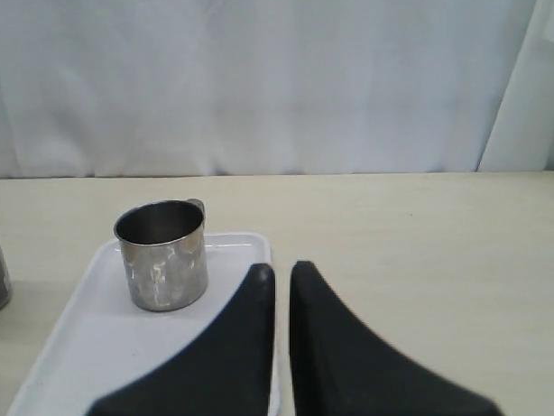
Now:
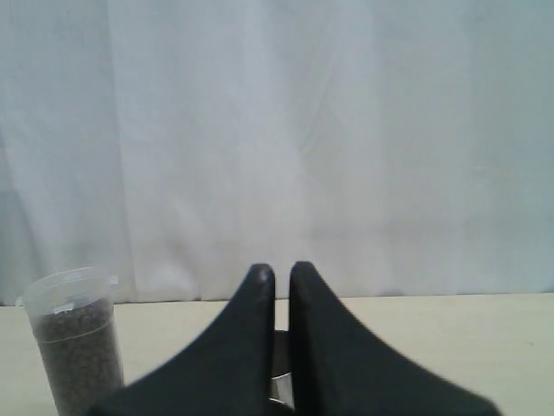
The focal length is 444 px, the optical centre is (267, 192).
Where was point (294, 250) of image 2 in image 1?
[197, 129]
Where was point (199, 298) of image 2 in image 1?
[92, 174]
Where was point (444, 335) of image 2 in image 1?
[336, 208]
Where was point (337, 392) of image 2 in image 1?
on the gripper
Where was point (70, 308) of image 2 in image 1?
out of view
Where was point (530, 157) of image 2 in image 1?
[435, 36]
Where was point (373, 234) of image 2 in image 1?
[278, 111]
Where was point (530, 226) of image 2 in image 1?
[424, 107]
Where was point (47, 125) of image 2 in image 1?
out of view
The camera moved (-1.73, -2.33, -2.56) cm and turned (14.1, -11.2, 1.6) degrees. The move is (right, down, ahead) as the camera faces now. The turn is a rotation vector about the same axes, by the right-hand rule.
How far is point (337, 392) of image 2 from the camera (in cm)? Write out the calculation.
Match in image 1: it moves with the camera, so can't triangulate
Depth ≈ 5.8 cm
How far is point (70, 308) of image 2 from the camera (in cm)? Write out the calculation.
Match in image 1: out of view, so can't triangulate
Depth ≈ 42.8 cm
